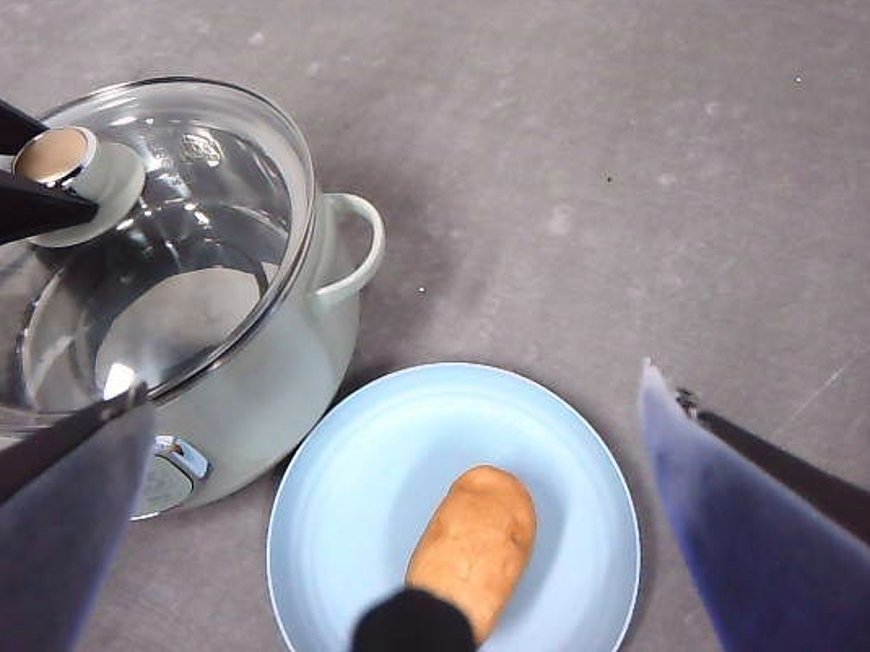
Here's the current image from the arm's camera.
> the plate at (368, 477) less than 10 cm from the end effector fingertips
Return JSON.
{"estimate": false}
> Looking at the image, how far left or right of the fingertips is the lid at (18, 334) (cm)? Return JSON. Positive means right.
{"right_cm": -24.0}
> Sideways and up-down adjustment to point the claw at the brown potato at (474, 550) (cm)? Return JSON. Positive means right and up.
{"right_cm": 3.6, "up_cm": -18.8}
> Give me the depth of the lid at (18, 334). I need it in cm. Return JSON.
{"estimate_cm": 46.3}
